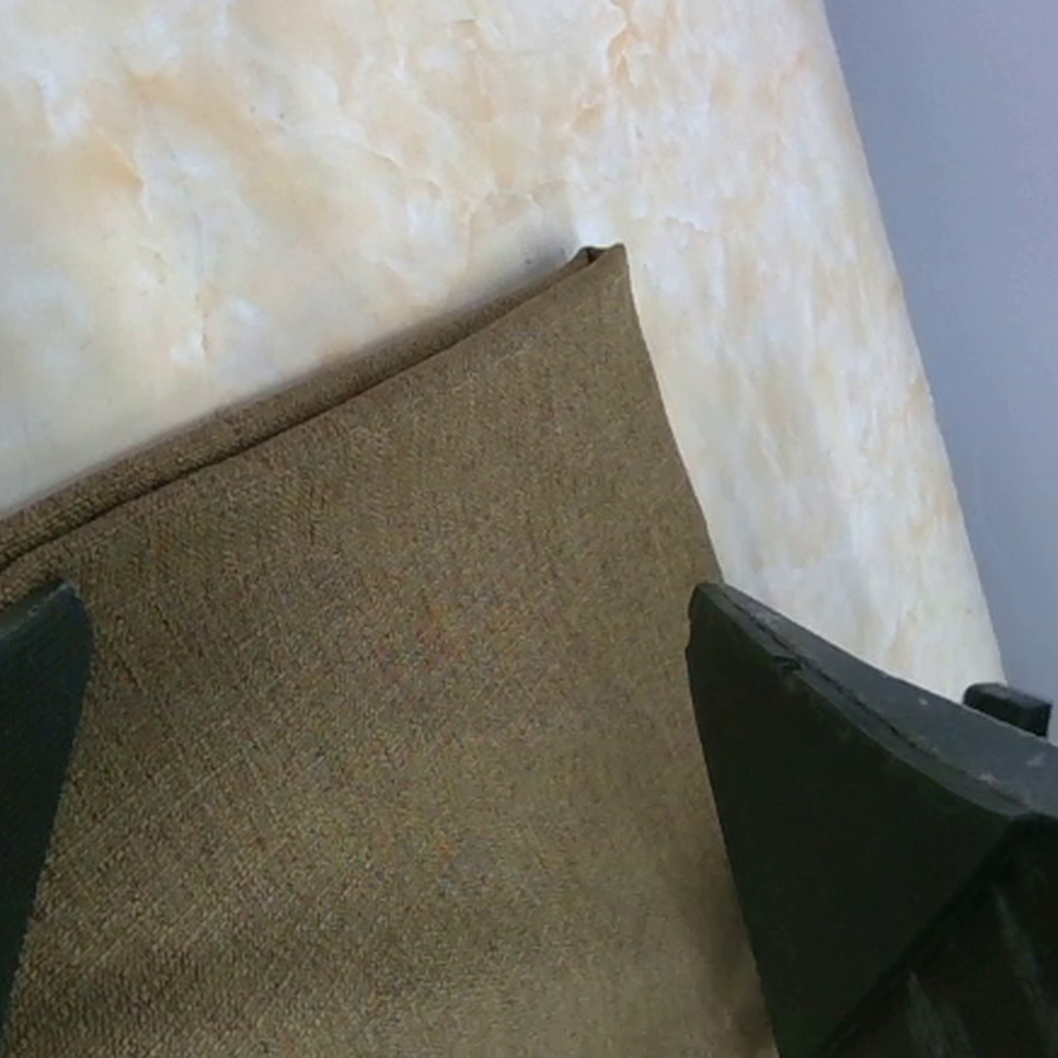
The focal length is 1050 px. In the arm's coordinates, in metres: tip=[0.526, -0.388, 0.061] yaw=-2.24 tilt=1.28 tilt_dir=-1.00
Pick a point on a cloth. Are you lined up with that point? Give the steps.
Cloth: pixel (391, 863)
Spot straight below the gripper: (217, 633)
Offset right in the image ≈ 0.046 m
Offset up in the image ≈ -0.039 m
Image right, in the arm's axes = (cos(yaw), sin(yaw)) = (cos(-2.24), sin(-2.24)) = (-0.620, -0.784)
Image up, in the arm's axes = (-sin(yaw), cos(yaw)) = (0.784, -0.620)
Move = offset right · image right + offset up · image up = 0.046 · (-0.620, -0.784) + (-0.039) · (0.784, -0.620) = (-0.059, -0.012) m
Goal = tip + move = (0.526, -0.388) + (-0.059, -0.012) = (0.467, -0.400) m
Length of the move = √((-0.059)² + (-0.012)²) = 0.060 m
Lined up (within 0.02 m)? 0.060 ≥ 0.02, so no
